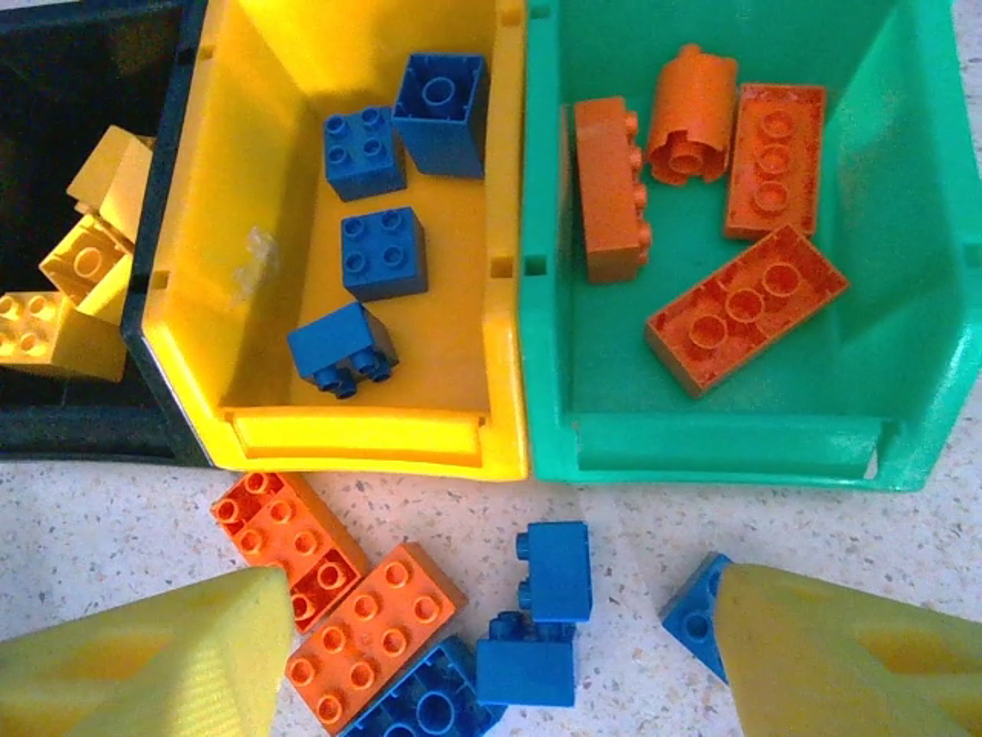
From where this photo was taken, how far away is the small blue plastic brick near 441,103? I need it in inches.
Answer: Approximately 9.1 in.
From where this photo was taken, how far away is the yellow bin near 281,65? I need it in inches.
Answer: Approximately 9.8 in.
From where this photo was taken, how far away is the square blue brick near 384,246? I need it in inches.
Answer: Approximately 9.7 in.
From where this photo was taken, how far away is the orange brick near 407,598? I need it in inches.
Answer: Approximately 8.4 in.
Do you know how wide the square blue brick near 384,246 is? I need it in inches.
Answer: 1.3 in
